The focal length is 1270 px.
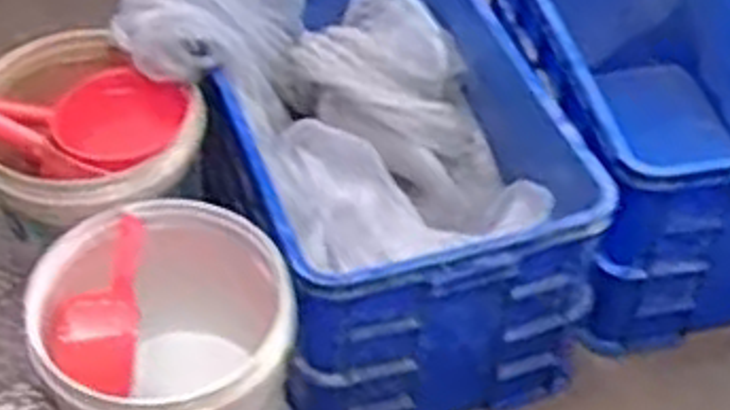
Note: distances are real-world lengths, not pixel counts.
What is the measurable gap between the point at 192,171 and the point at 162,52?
17.4 centimetres

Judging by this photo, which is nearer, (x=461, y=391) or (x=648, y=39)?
(x=461, y=391)

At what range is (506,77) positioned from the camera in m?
1.87

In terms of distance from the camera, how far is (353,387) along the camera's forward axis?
1.69m

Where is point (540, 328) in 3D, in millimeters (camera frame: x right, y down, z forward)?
(239, 168, 1738)

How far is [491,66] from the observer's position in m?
1.86

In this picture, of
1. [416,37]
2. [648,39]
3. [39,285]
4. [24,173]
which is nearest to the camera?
[39,285]

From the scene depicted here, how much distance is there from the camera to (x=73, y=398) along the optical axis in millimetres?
1441

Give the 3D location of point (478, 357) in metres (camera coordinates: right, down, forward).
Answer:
(0.155, 0.208, 1.736)

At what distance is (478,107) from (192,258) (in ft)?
1.68

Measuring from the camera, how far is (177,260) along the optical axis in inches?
63.34

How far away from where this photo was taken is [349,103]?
1874 mm

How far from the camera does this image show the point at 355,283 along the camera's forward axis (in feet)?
5.03

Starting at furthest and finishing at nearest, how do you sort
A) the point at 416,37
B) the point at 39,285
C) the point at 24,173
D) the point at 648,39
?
the point at 648,39
the point at 416,37
the point at 24,173
the point at 39,285

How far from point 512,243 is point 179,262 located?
0.42 meters

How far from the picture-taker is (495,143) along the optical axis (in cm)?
187.7

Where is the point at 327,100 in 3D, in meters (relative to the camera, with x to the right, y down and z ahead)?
(-0.055, -0.154, 1.874)

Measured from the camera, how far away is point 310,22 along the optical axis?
1.95 metres

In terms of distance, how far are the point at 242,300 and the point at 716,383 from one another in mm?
744

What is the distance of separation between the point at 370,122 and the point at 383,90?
0.05 meters

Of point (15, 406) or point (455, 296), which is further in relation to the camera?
point (15, 406)

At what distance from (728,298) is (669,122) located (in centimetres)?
45.3

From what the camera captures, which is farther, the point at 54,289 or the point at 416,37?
the point at 416,37
